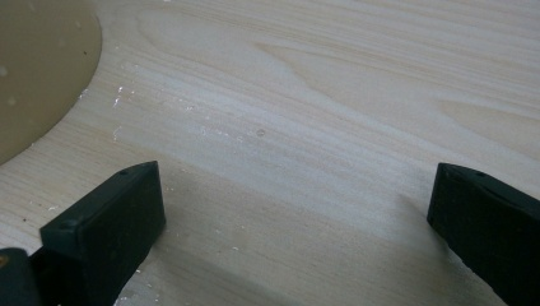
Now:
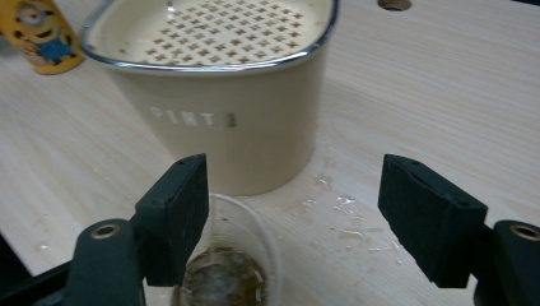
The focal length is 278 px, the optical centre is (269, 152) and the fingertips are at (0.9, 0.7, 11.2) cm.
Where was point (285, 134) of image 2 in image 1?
out of view
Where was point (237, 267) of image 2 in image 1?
out of view
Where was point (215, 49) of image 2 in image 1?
out of view
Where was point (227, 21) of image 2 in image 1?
out of view
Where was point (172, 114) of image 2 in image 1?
out of view
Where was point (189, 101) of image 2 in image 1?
out of view
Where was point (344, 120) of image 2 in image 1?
[160, 13]
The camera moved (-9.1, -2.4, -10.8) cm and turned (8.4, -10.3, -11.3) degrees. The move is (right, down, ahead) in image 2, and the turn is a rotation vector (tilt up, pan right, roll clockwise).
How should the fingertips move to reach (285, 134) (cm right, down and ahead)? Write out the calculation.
Match in image 1: out of view, so can't triangulate
Depth by eye: about 18.1 cm
Right of the camera = (x - centre x) * depth / focal length = (285 - 269) * 18.1 / 278 = 1.0 cm
Down from the camera = (y - centre y) * depth / focal length = (134 - 152) * 18.1 / 278 = -1.2 cm
From the fingertips = (right, down, depth) - fingertips = (1.0, -1.2, 18.1) - (0.9, 0.7, 11.2) = (0.1, -1.9, 6.9) cm
If I closed now, would that point be between the fingertips? no
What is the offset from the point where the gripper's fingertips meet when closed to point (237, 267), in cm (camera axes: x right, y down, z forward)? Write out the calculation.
Match in image 1: out of view, so can't triangulate
Depth by eye: about 16.1 cm
Right of the camera = (x - centre x) * depth / focal length = (237 - 269) * 16.1 / 278 = -1.9 cm
Down from the camera = (y - centre y) * depth / focal length = (267 - 152) * 16.1 / 278 = 6.7 cm
From the fingertips = (right, down, depth) - fingertips = (-1.9, 6.7, 16.1) - (0.9, 0.7, 11.2) = (-2.8, 6.0, 4.9) cm
If I closed now, would that point be between the fingertips? no
